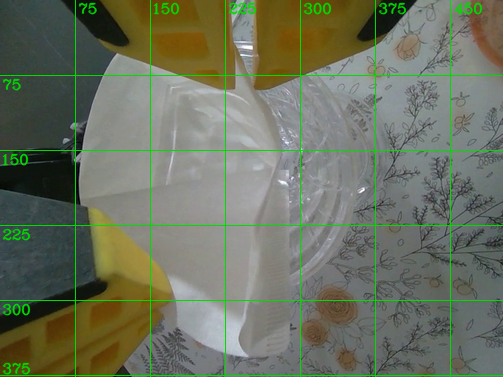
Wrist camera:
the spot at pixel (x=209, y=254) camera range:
5.3 inches
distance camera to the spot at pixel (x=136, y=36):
2.4 inches
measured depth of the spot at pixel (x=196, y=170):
6.4 inches
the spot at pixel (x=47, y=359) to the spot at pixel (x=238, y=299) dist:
2.4 inches
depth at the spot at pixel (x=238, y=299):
4.6 inches
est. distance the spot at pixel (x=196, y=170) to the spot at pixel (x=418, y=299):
8.9 inches
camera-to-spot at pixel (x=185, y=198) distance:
6.2 inches
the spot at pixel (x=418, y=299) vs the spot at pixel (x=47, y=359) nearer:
The spot at pixel (x=47, y=359)
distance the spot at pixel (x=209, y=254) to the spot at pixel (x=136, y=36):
3.8 inches
